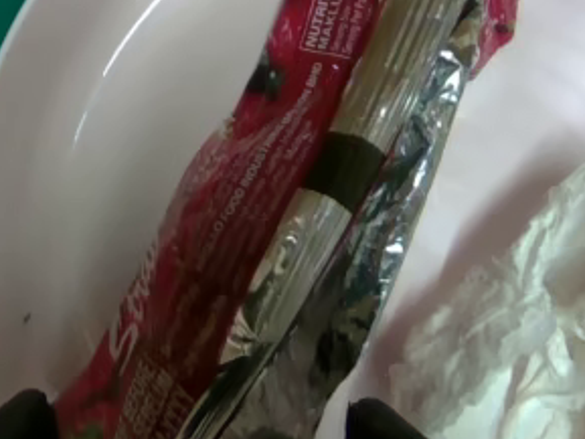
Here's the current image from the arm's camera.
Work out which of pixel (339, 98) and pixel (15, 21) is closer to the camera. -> pixel (339, 98)
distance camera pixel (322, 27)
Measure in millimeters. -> 105
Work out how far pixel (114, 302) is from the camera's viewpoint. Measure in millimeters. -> 140
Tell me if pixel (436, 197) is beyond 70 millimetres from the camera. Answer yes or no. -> Yes
